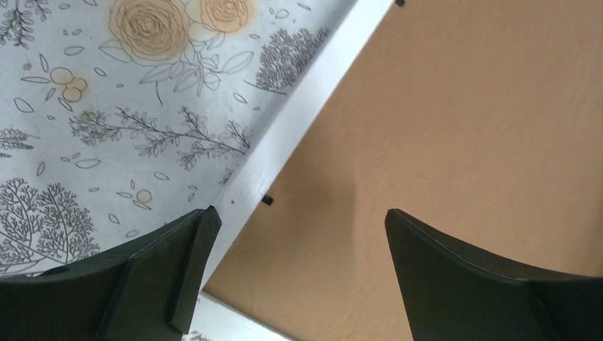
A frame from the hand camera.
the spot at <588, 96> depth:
25.2 centimeters
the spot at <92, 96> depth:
15.7 centimeters
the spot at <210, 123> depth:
17.5 centimeters
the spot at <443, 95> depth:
20.5 centimeters
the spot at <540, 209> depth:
24.5 centimeters
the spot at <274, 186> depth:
17.1 centimeters
